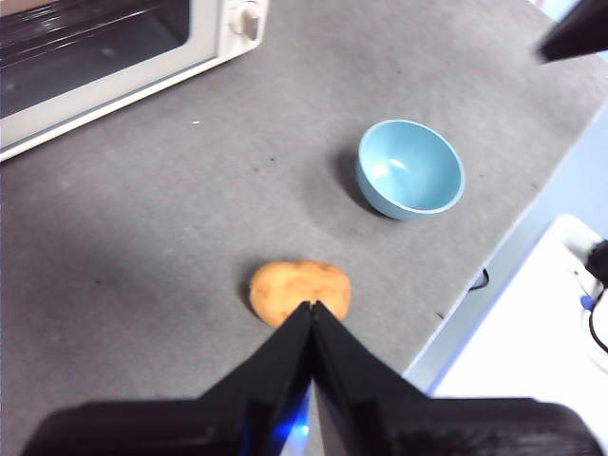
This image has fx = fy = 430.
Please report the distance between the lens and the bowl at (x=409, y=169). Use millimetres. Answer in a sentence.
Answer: The camera sees the bowl at (x=409, y=169) at a depth of 520 millimetres.
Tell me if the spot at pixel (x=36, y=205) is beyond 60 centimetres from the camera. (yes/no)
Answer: No.
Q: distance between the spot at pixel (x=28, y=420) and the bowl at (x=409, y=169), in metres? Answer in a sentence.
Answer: The Euclidean distance from the spot at pixel (x=28, y=420) to the bowl at (x=409, y=169) measures 0.442 metres.
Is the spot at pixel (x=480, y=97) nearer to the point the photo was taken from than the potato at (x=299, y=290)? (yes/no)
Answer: No.
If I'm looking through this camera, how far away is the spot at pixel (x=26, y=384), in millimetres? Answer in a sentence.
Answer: Relative to the camera, the spot at pixel (x=26, y=384) sits at a depth of 334 millimetres.
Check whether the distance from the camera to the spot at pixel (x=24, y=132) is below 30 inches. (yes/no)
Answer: Yes.
